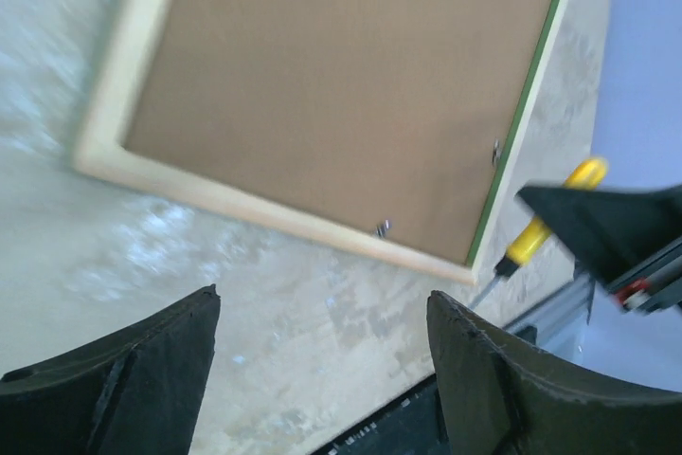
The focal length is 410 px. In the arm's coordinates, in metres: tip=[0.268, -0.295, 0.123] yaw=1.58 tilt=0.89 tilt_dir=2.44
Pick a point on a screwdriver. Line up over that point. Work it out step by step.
Screwdriver: pixel (588, 174)
Spot straight below the gripper: (210, 241)
Offset right in the image ≈ 0.204 m
Offset up in the image ≈ 0.037 m
Image right, in the arm's axes = (cos(yaw), sin(yaw)) = (cos(1.58), sin(1.58)) = (-0.009, 1.000)
Image up, in the arm's axes = (-sin(yaw), cos(yaw)) = (-1.000, -0.009)
Move = offset right × image right + offset up × image up = 0.204 × (-0.009, 1.000) + 0.037 × (-1.000, -0.009) = (-0.039, 0.204) m
Target = tip + move = (0.268, -0.295) + (-0.039, 0.204) = (0.229, -0.091) m
Length of the move = √((-0.039)² + 0.204²) = 0.208 m
Lined up already (within 0.02 m)? 0.208 ≥ 0.02, so no
